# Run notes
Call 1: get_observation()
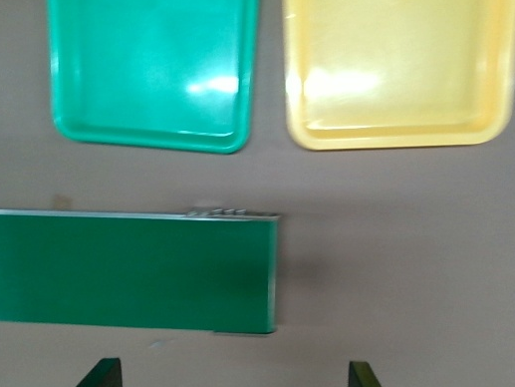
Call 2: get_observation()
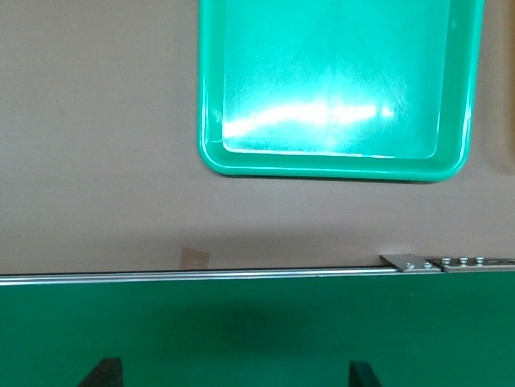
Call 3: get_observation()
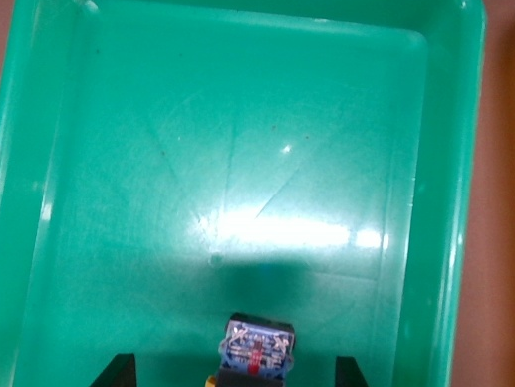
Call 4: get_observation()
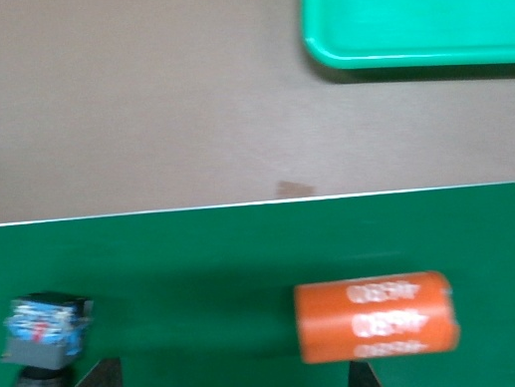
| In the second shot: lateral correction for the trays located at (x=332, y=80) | right |
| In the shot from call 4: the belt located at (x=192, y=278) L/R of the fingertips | left |
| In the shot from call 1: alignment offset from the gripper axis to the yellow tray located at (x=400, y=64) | right 18 cm; up 23 cm |
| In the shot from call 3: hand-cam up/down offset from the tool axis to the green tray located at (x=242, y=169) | up 9 cm |
